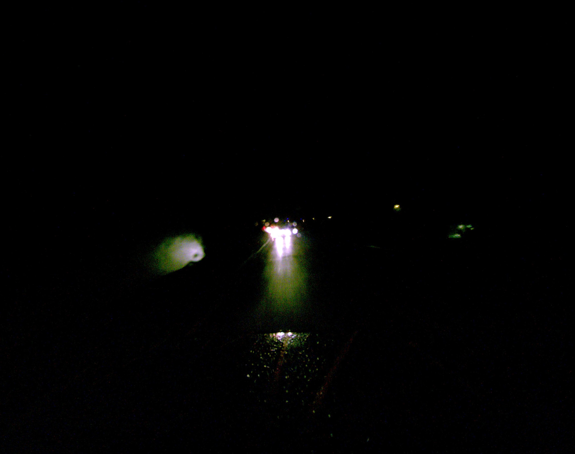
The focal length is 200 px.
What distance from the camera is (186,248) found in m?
8.12

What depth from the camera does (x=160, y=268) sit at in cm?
597

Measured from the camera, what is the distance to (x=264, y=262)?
987 centimetres

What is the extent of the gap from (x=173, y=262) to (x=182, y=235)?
138 centimetres

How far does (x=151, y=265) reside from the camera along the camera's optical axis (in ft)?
18.3

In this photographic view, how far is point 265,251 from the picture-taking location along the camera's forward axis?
562 inches

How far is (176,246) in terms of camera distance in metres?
7.25

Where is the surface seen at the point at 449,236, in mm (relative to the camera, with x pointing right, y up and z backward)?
(48672, -2158, -60961)

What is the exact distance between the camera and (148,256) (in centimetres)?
549

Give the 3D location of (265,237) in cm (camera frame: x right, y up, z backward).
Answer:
(-343, -120, -2956)

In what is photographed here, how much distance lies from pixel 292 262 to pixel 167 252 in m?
5.07

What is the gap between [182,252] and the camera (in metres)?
7.67

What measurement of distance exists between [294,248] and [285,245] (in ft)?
10.1

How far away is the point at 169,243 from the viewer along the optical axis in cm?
678

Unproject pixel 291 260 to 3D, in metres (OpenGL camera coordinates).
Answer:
(0.13, -1.55, -10.02)

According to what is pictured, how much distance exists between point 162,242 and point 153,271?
1.11 metres
